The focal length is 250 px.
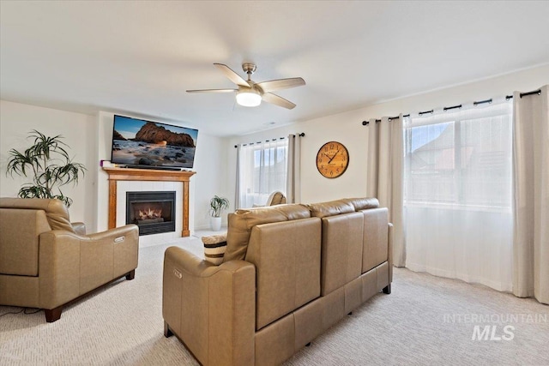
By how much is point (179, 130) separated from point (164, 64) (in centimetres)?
251

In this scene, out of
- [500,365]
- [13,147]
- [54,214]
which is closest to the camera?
[500,365]

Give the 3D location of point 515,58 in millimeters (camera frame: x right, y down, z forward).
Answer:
(2460, -1272, 2520)

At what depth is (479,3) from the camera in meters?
1.75

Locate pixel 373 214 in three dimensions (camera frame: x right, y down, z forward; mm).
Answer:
(1005, 322, 2500)

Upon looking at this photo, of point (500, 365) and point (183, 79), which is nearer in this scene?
point (500, 365)

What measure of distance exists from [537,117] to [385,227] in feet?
6.39

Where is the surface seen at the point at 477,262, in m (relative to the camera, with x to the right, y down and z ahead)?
(2.50, 0.98, 3.04)

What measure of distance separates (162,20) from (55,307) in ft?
8.54

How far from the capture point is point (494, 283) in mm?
2908

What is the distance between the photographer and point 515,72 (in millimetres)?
2793

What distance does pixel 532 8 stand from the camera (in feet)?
5.89

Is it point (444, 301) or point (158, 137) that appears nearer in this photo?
point (444, 301)

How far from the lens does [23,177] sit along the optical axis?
13.6 feet

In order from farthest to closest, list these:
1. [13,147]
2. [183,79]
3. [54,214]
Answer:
[13,147] > [183,79] > [54,214]

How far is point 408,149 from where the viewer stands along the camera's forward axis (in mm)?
3592

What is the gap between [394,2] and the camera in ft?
5.72

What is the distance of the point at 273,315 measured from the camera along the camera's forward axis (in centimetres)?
153

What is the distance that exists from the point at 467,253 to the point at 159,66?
432 centimetres

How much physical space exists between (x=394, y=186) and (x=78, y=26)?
3997mm

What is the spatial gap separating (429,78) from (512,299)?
8.61ft

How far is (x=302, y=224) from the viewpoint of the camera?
1.71m
